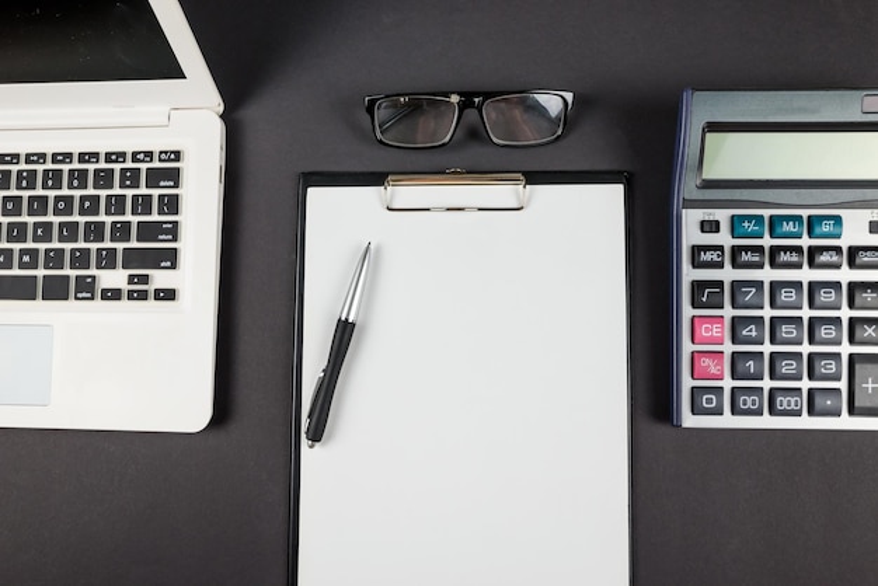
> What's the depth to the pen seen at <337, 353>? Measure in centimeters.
~77.0 cm
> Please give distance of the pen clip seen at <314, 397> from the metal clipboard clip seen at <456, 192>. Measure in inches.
~6.6 in
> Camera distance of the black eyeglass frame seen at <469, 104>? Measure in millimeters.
~784 mm
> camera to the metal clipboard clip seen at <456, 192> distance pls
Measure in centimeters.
~78.8 cm
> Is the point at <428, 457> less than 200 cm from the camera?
yes
